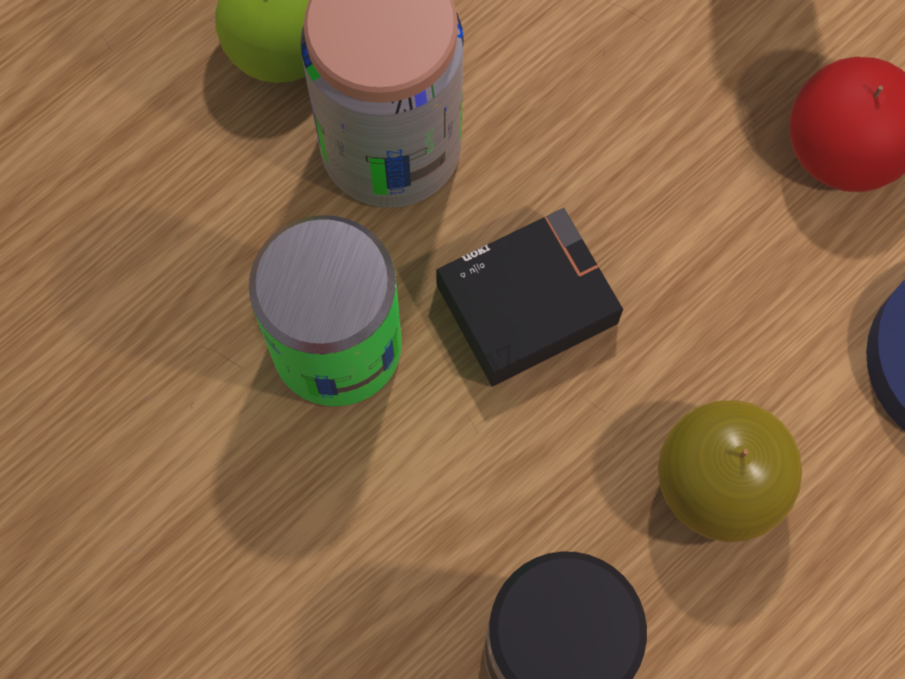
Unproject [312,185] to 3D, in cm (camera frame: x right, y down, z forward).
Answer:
(-8.3, -9.1, 86.7)

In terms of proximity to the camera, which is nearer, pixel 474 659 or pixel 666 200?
pixel 474 659

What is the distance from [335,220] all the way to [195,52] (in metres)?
0.21

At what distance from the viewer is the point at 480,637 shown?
31.01 inches

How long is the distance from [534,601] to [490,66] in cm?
35.5

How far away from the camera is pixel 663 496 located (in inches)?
31.94

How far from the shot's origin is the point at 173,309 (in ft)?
2.77

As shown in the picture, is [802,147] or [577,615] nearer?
[577,615]

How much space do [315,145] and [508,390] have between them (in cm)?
18.9

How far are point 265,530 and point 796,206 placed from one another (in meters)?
0.36

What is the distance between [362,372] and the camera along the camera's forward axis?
0.77m

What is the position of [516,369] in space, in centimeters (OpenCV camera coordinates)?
(3.6, 1.7, 81.9)

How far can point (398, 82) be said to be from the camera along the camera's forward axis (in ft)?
2.38

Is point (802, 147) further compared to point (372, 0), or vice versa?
point (802, 147)

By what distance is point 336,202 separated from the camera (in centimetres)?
86.3

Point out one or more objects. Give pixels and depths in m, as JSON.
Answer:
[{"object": "box", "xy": [528, 296], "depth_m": 0.816}, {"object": "jar", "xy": [385, 95], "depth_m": 0.727}]

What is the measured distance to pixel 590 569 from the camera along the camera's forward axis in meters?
0.69

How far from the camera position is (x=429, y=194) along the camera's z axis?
854 mm
